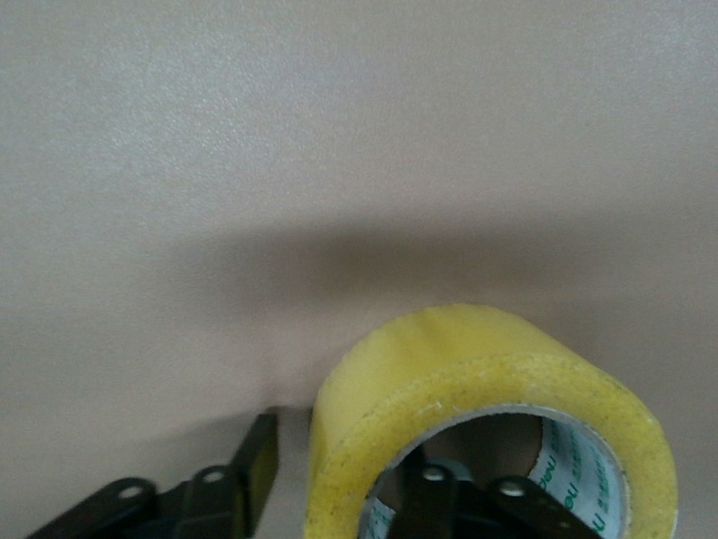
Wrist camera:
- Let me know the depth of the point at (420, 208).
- About 15.2cm.
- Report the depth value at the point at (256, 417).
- About 16.0cm.
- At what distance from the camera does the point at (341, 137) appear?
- About 14.4cm.
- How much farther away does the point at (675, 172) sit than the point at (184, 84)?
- About 2.2cm.
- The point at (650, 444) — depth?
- About 11.9cm.
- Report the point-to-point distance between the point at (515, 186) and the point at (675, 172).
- About 6.2cm.
